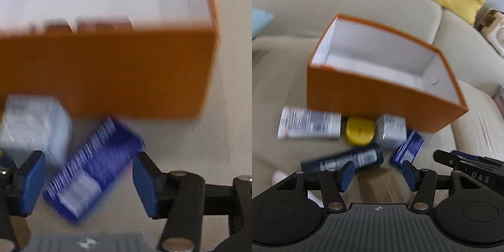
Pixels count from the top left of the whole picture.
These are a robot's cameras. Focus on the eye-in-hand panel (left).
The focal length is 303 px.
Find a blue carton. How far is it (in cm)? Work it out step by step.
Position in the image: (94, 171)
Edge pixels: (57, 212), (128, 128)
Apparent span = √((128 - 57)² + (212 - 128)²) = 110 px
Actual span ≈ 9.5 cm
Depth = focal length · actual span / apparent span = 303 · 9.5 / 110 = 26.2 cm
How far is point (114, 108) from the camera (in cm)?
25.8
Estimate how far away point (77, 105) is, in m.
0.260
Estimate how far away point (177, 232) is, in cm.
6.2
